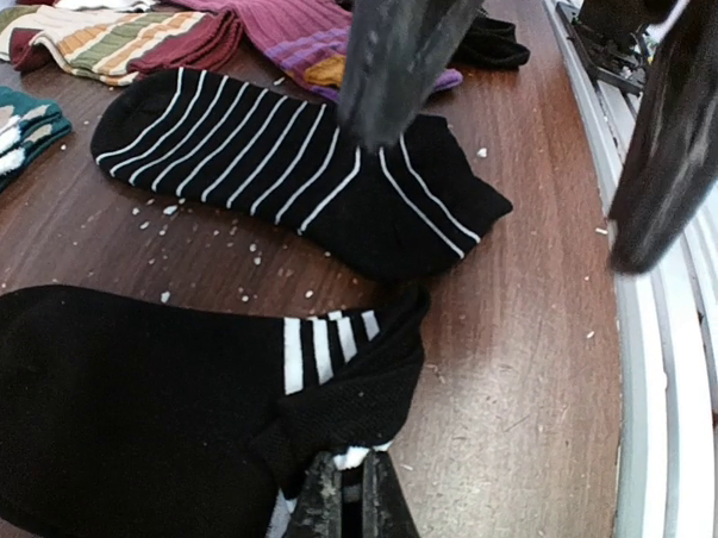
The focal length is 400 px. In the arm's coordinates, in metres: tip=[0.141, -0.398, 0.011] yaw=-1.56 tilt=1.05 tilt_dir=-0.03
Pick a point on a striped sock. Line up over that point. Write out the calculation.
Striped sock: pixel (279, 163)
Where the gripper would land: (349, 471)
Gap right in the picture ≈ -0.030 m
Gap up in the picture ≈ 0.113 m
Picture right, in the arm's axes = (cos(yaw), sin(yaw)) = (cos(-1.56), sin(-1.56)) = (0.011, -1.000)
Picture up, in the arm's axes = (-sin(yaw), cos(yaw)) = (1.000, 0.011)
Move = gap right · picture right + gap up · picture up = -0.030 · (0.011, -1.000) + 0.113 · (1.000, 0.011) = (0.113, 0.031) m
Goal = tip + move = (0.141, -0.398) + (0.113, 0.031) = (0.254, -0.367) m
Distance to move = √(0.113² + 0.031²) = 0.117 m
Lined up to begin with (within 0.02 m)? 0.117 ≥ 0.02, so no
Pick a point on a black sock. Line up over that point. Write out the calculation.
Black sock: pixel (112, 408)
Where the gripper would land: (349, 471)
Gap right in the picture ≈ -0.069 m
Gap up in the picture ≈ 0.010 m
Picture right, in the arm's axes = (cos(yaw), sin(yaw)) = (cos(-1.56), sin(-1.56)) = (0.011, -1.000)
Picture up, in the arm's axes = (-sin(yaw), cos(yaw)) = (1.000, 0.011)
Move = gap right · picture right + gap up · picture up = -0.069 · (0.011, -1.000) + 0.010 · (1.000, 0.011) = (0.009, 0.069) m
Goal = tip + move = (0.141, -0.398) + (0.009, 0.069) = (0.150, -0.329) m
Distance to move = √(0.009² + 0.069²) = 0.070 m
Lined up to begin with (within 0.02 m)? 0.070 ≥ 0.02, so no
